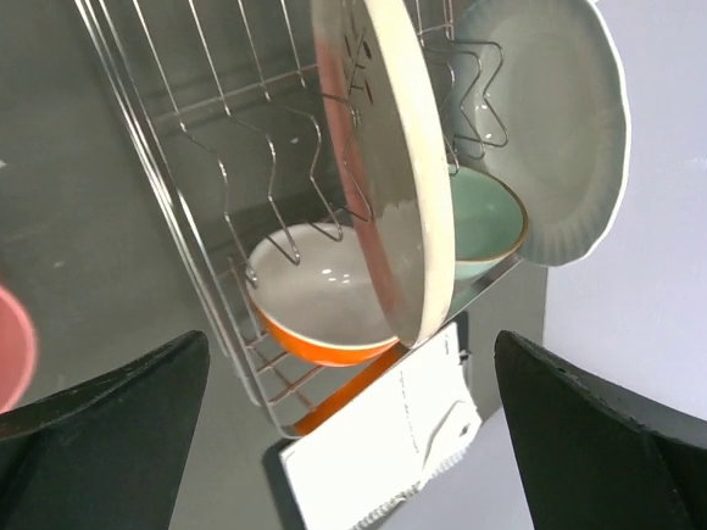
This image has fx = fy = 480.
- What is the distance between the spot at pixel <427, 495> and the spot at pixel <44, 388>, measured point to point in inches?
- Just about 22.1 inches.
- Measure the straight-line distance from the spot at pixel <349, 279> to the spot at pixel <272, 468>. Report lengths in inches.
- About 8.5 inches, straight-line.
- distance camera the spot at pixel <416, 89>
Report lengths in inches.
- 6.6 inches or so.
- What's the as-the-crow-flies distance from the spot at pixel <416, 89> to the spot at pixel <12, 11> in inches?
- Just about 8.3 inches.
